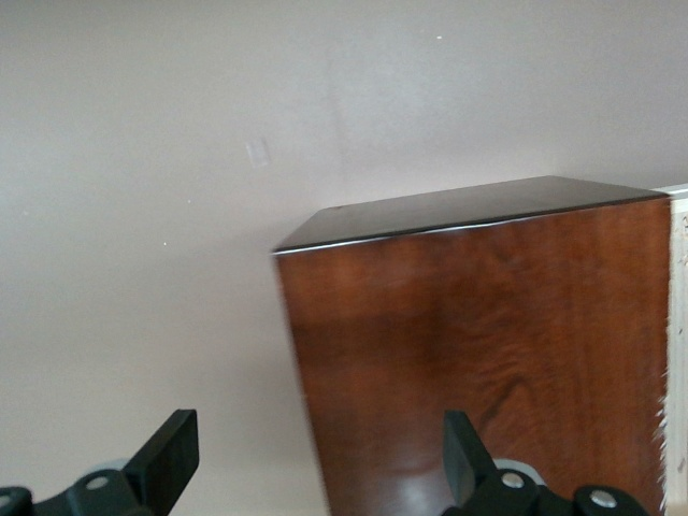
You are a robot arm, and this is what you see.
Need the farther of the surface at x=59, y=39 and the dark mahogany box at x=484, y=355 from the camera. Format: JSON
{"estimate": "surface at x=59, y=39"}

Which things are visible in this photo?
A brown wooden box-like object, a pale wall, a whitish rough-edged piece, and black gripper fingers.

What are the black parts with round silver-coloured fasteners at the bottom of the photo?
The gripper's fingers.

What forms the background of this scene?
A plain, pale grey or off-white wall.

